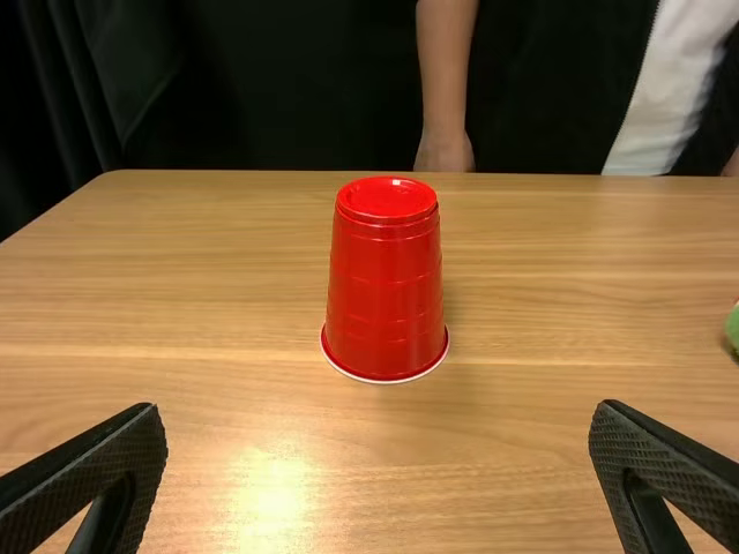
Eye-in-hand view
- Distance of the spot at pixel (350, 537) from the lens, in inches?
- Approx. 8.6 inches.
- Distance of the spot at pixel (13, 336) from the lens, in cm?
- Approx. 33.8 centimeters.
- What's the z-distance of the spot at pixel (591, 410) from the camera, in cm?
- Approx. 28.0 centimeters.
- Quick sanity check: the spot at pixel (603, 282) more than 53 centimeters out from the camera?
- No.
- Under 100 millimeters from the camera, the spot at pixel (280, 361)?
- No.
